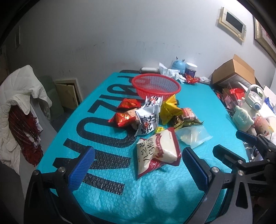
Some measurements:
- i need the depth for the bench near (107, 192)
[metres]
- 0.153 metres.
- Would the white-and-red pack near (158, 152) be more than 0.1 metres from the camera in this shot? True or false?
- True.
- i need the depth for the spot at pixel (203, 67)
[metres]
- 0.535 metres.
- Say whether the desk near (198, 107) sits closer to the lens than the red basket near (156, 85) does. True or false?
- True.
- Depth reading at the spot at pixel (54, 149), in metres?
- 0.199 metres.
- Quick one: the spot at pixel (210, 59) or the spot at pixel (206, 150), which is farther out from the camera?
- The spot at pixel (210, 59).
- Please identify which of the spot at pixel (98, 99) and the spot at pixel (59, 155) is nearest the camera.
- The spot at pixel (59, 155).
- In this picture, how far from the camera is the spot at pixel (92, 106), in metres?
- 0.336 metres.
